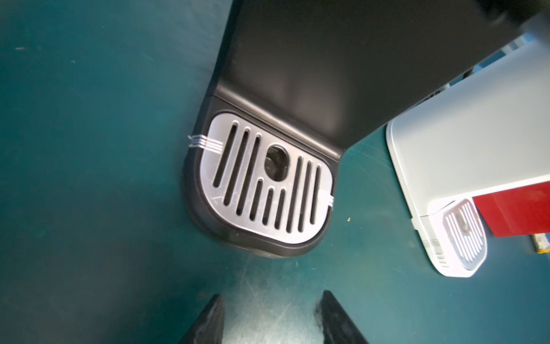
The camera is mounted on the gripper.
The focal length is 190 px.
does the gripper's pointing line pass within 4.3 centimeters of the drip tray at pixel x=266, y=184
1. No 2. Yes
2
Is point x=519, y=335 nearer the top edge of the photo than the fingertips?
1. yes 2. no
2
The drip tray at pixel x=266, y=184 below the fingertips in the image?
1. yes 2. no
2
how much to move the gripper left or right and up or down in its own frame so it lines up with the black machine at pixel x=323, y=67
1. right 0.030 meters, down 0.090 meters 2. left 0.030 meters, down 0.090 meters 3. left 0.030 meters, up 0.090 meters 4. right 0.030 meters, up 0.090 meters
4
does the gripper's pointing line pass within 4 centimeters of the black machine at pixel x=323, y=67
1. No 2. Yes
1
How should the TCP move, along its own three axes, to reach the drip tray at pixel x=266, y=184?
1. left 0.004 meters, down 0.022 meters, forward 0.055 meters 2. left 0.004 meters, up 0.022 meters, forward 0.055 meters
2
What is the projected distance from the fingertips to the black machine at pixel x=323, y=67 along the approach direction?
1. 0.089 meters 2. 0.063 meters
2
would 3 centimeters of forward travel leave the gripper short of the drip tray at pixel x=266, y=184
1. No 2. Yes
2
